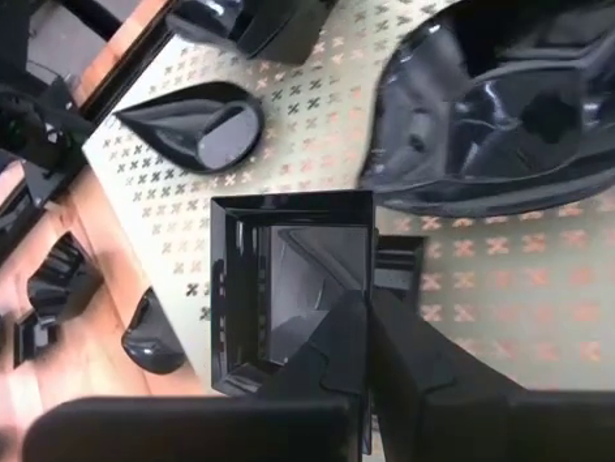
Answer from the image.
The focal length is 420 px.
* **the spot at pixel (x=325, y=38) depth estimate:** 21.3 cm
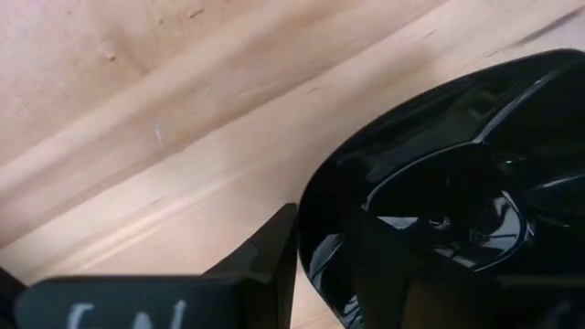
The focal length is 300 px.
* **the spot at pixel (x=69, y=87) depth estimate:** 8.4 cm
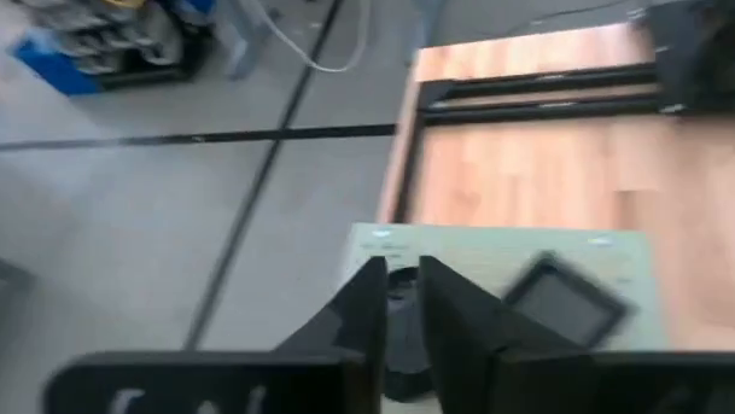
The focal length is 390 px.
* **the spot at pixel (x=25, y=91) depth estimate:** 347.3 cm
